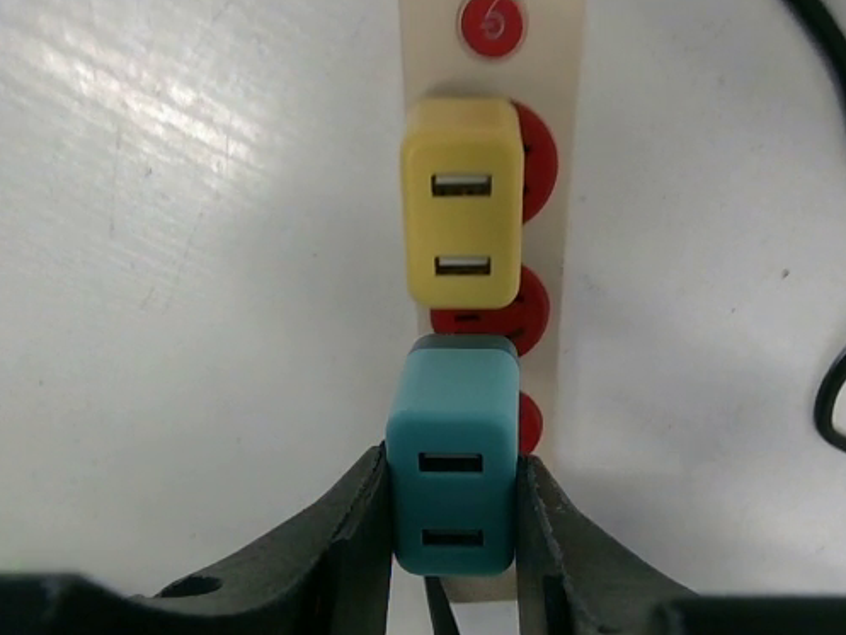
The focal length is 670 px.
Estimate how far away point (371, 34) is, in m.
0.188
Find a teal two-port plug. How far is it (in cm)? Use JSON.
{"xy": [451, 426], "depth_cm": 12.7}
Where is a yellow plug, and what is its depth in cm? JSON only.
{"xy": [463, 143], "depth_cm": 13.2}
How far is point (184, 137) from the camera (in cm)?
19.5
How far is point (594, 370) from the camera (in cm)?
26.3
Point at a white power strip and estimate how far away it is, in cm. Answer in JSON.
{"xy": [501, 38], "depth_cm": 15.9}
